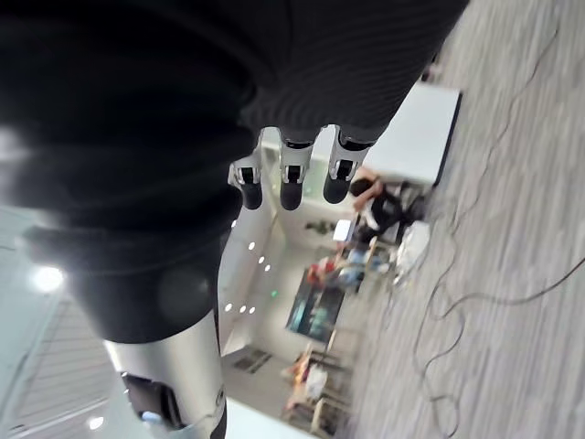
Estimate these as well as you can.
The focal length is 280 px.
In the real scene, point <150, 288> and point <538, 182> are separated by 168.2 cm, point to point.
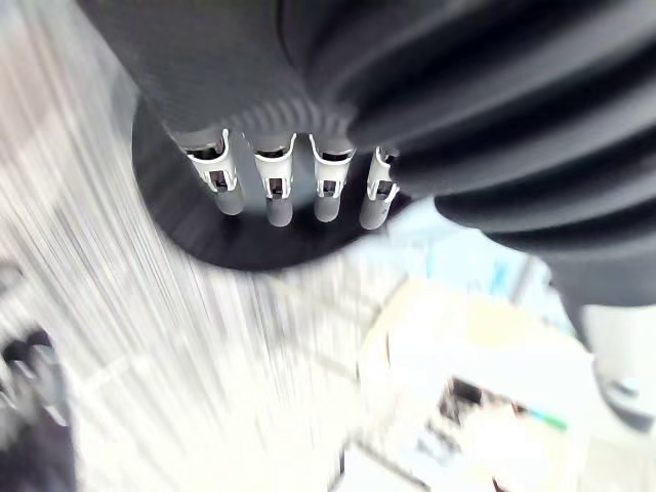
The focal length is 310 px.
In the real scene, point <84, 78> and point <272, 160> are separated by 51.6 cm, point to point.
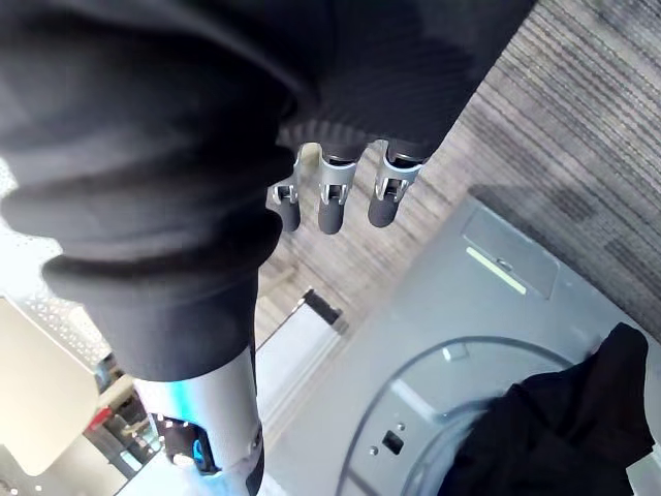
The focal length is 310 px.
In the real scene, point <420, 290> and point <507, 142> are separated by 26.5 cm, point to point.
